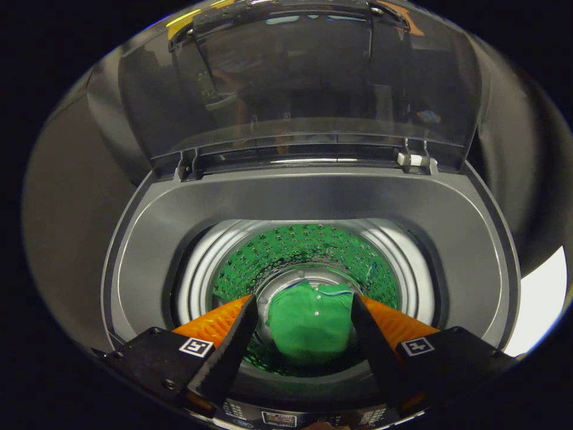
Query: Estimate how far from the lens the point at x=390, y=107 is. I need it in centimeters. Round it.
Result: 13 centimeters
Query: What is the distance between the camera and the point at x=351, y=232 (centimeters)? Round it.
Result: 19 centimeters
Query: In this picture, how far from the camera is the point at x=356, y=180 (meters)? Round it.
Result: 0.15 meters
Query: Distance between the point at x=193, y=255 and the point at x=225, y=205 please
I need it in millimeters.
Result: 81 millimeters
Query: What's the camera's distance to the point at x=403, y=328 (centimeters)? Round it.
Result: 8 centimeters
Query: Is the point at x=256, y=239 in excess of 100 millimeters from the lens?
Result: Yes
